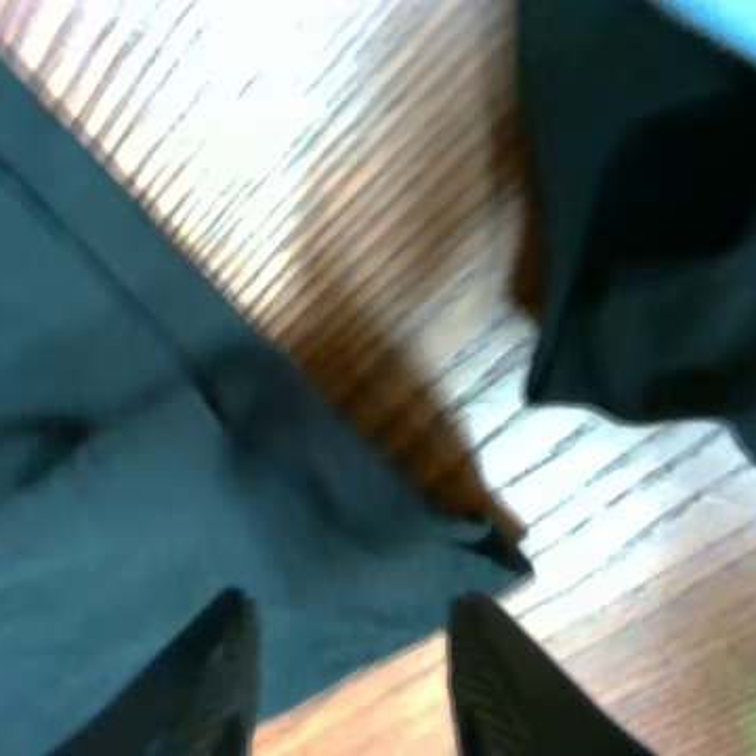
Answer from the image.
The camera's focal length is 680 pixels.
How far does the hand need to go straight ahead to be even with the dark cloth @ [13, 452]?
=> 58 mm
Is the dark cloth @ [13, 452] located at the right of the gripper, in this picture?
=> No
